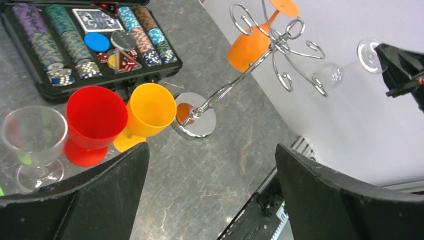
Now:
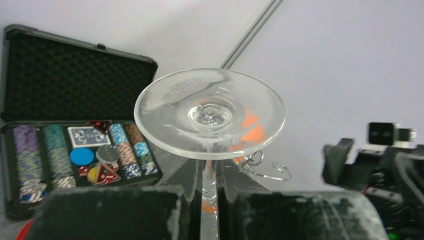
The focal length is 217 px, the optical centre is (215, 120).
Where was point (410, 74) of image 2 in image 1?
out of view
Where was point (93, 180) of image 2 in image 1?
[115, 67]
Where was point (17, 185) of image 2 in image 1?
[42, 69]
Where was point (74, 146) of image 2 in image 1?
[86, 31]
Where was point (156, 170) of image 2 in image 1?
[175, 59]
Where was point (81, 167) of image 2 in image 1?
[100, 53]
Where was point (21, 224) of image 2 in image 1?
[59, 107]
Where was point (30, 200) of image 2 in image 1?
[61, 83]
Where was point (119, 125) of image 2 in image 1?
[128, 9]
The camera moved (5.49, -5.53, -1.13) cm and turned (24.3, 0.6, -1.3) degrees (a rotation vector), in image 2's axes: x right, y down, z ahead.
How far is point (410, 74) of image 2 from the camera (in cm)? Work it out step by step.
Same point in image 1: out of view, so can't triangulate
Depth by eye ≈ 58.0 cm
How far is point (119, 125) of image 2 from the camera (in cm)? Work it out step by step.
Same point in image 1: (128, 9)
Lens distortion: small
With the camera's turn undone = (128, 9) rotated by (-24.3, -0.6, 1.3) degrees = (136, 108)
Disparity in x = 136 - 119 = 17 px
Pixels from centre = 136 - 215 = -79 px
Depth = (focal length * move right - pixels from centre * move ahead) / disparity = (217 * 5.49 - (-79) * (-1.13)) / 17 = (1191.33 - 89.27) / 17 = 1102.06 / 17 = 64.8 cm
